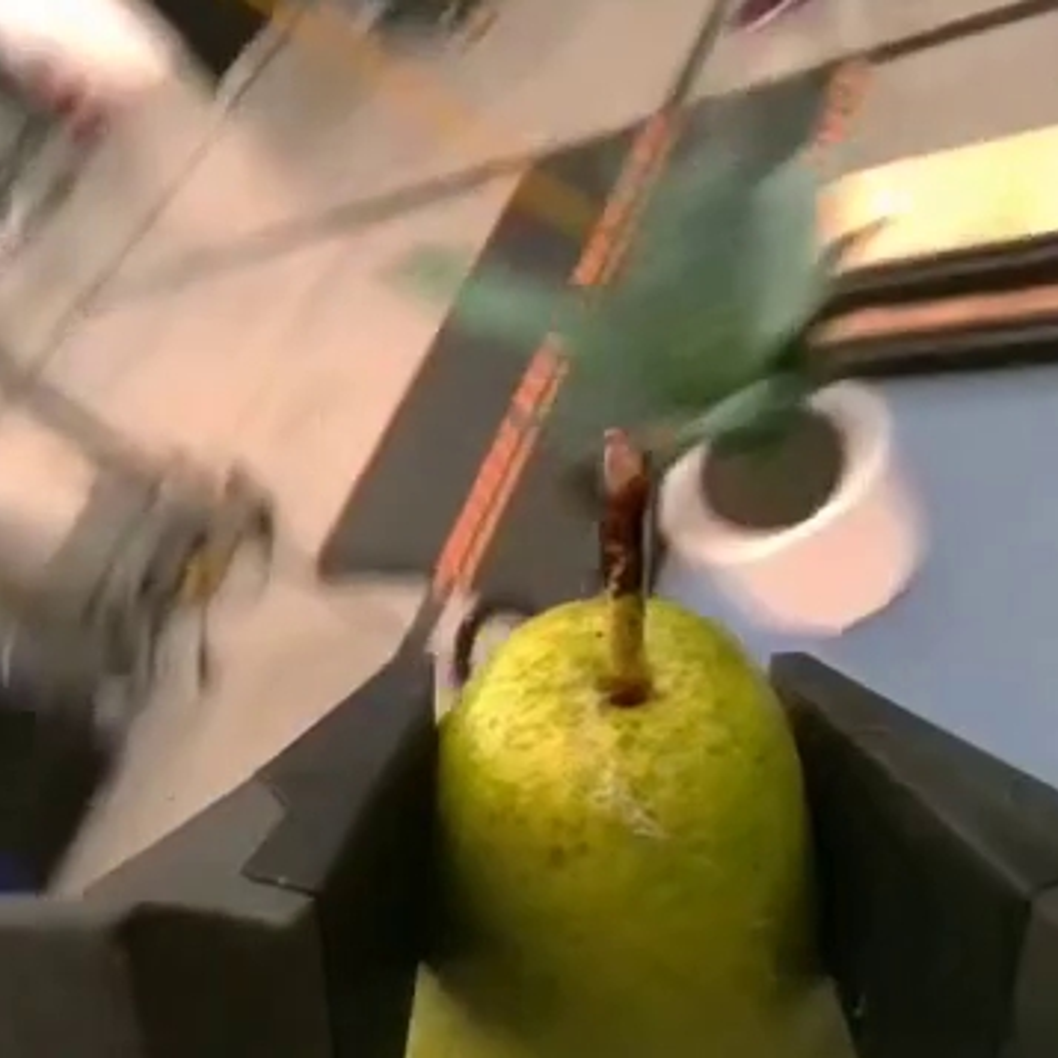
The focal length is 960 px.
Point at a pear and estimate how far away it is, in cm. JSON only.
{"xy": [623, 860], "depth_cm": 7.8}
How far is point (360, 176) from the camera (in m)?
3.502
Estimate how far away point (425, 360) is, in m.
2.496
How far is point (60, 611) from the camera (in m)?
2.626
